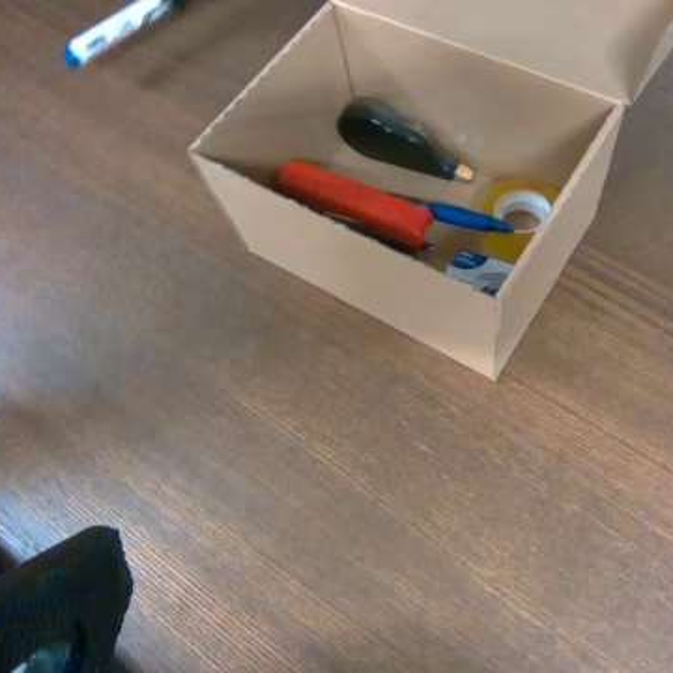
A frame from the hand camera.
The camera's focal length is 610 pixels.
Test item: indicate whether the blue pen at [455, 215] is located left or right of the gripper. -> To line up with the blue pen at [455, 215], the gripper must shift right.
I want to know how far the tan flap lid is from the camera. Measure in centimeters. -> The tan flap lid sits 34.1 cm from the camera.
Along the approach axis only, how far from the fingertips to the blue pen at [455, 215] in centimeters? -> The remaining forward travel before the fingers are even with the blue pen at [455, 215] is 30.6 cm.
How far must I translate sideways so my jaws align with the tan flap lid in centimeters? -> To line the gripper up with the tan flap lid, it needs to move 9.9 cm right.
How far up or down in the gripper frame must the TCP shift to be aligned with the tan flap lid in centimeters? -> The gripper-frame vertical offset from the gripper line to the tan flap lid comes out to 7.9 cm up.
